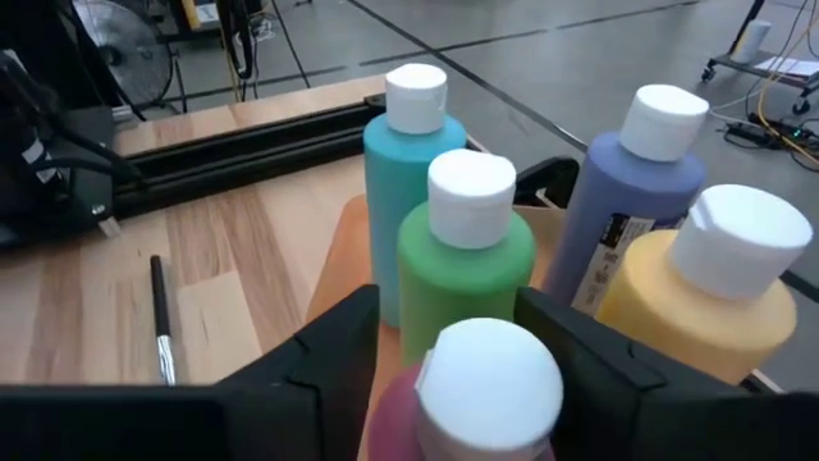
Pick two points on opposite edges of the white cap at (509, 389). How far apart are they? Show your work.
Actual size ~ 2.7 cm
Opposite edges: (416, 389), (562, 389)
Size in the image = 562 - 416 = 146 px
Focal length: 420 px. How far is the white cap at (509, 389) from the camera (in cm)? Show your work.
Depth = focal length * actual size / size in the image = 420 * 2.7 / 146 = 7.8 cm
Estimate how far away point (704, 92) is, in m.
2.549
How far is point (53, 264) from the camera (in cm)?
32.6
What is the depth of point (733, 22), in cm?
348.2
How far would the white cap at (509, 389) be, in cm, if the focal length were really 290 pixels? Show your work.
Depth = focal length * actual size / size in the image = 290 * 2.7 / 146 = 5.4 cm
